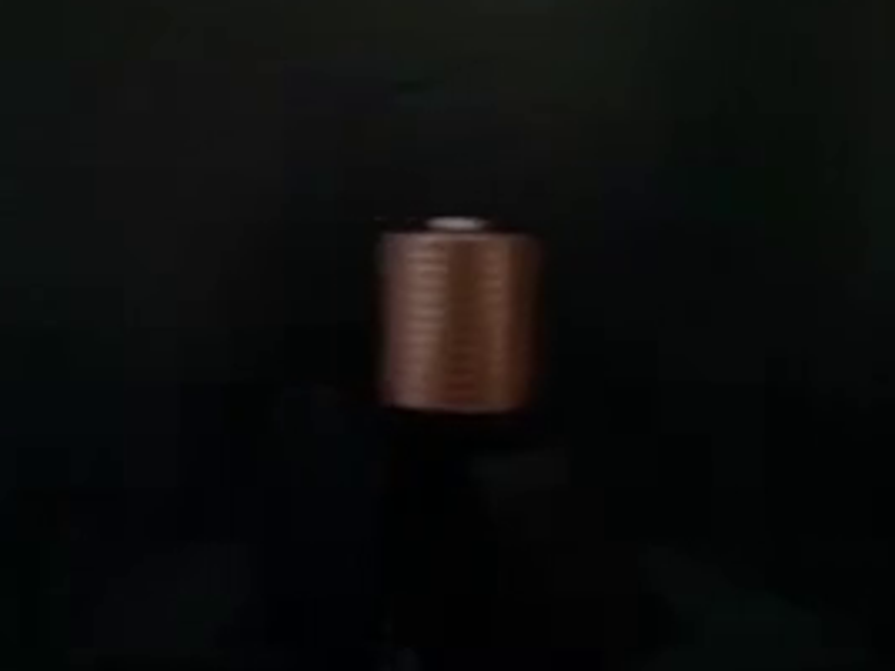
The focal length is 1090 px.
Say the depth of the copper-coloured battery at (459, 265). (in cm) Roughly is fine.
I'd say 10 centimeters.
